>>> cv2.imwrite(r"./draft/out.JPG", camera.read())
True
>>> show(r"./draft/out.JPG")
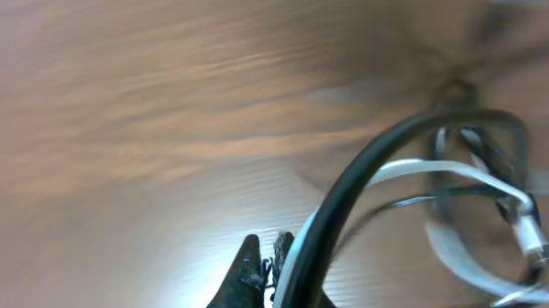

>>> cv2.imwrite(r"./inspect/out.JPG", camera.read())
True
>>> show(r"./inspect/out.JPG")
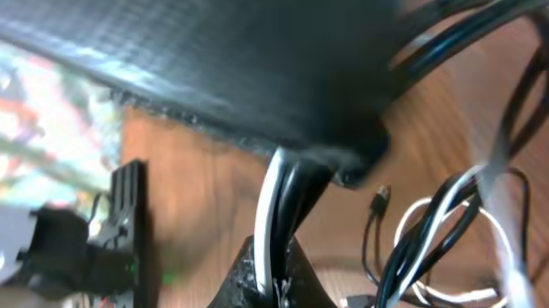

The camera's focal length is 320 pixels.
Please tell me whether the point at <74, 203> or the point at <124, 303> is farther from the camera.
the point at <74, 203>
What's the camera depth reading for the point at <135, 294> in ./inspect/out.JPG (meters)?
0.407 metres
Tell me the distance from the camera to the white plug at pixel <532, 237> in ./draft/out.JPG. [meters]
0.242 metres
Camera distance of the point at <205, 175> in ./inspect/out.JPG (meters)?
0.494 metres
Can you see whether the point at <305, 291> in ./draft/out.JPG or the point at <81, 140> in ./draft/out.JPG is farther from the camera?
the point at <81, 140> in ./draft/out.JPG
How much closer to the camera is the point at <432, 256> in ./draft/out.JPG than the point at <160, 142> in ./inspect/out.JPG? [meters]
0.338 metres
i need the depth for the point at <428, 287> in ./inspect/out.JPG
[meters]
0.300 metres
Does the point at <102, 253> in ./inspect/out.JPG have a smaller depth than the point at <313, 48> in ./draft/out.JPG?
no
